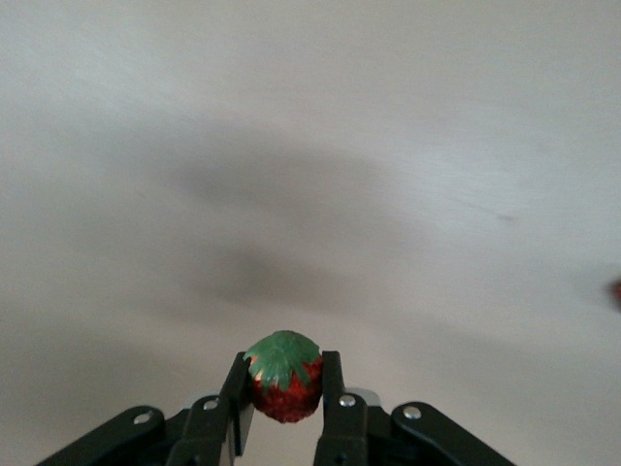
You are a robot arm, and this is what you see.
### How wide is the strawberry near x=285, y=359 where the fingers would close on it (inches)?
1.0 in

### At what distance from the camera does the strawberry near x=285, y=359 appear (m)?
0.136 m

